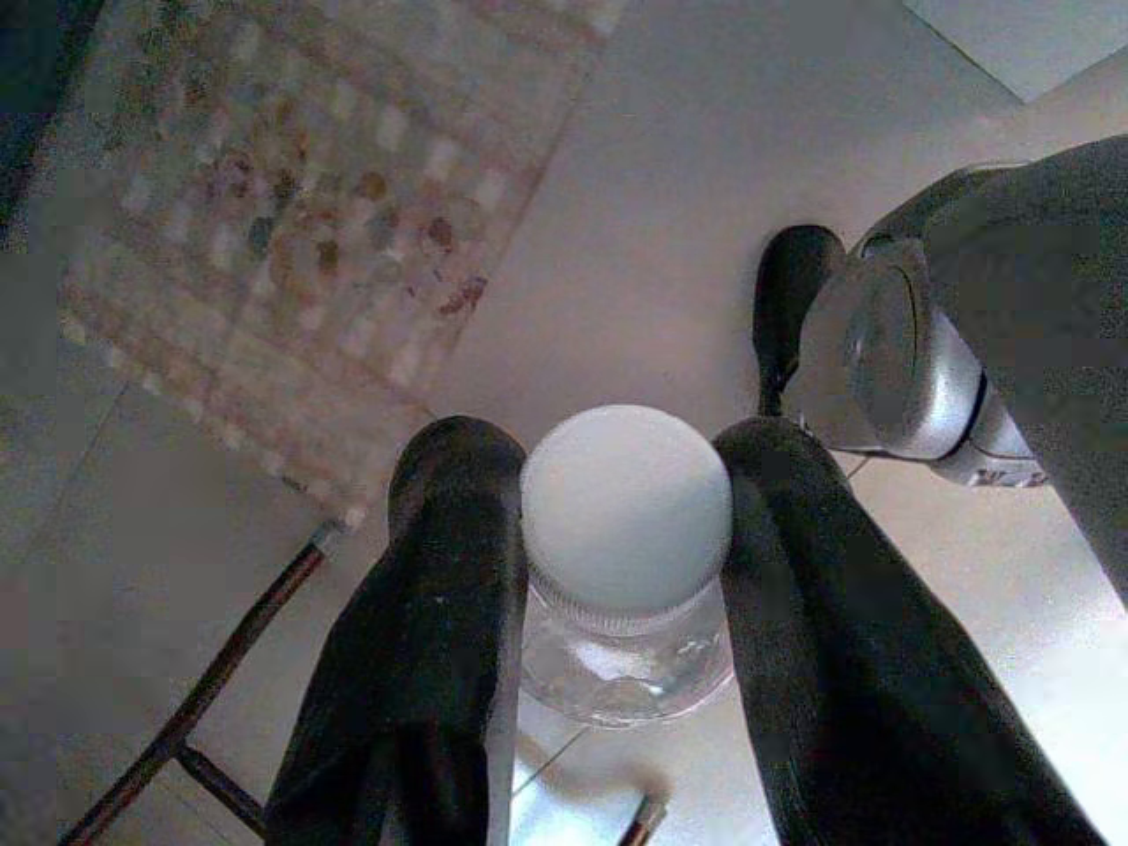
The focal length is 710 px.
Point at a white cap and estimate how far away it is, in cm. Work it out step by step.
Position in the image: (624, 485)
Opposite edges: (626, 406), (626, 614)
Apparent size = 614 - 406 = 208 px
Actual size ~ 2.6 cm
Distance from the camera = focal length * actual size / apparent size = 710 * 2.6 / 208 = 8.9 cm
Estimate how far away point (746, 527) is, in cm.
8.0
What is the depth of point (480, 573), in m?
0.067
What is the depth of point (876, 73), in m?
0.532
